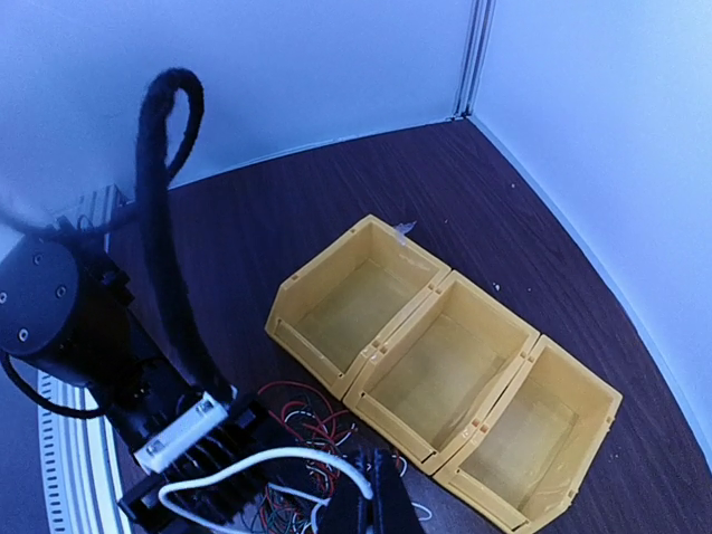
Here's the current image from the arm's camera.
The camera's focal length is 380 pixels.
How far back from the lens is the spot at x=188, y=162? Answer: 0.633 m
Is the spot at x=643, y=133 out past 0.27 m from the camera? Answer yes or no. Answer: yes
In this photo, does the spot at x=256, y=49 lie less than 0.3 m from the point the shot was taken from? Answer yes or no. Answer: no
